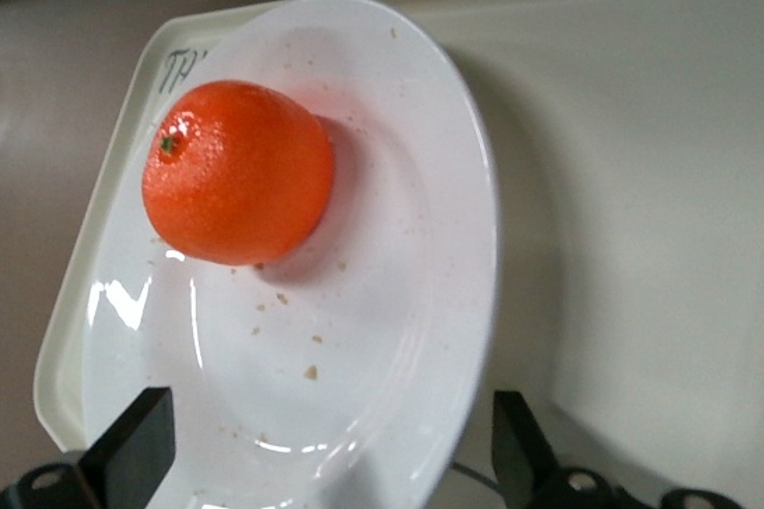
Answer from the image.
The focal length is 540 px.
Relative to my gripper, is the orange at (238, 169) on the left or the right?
The answer is left.
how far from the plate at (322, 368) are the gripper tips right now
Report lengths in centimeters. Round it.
4 cm.
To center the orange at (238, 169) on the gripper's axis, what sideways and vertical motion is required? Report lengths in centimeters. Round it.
Move the gripper 4 cm to the left and 7 cm up.
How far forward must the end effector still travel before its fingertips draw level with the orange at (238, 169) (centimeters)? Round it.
3 cm in the pointing direction.
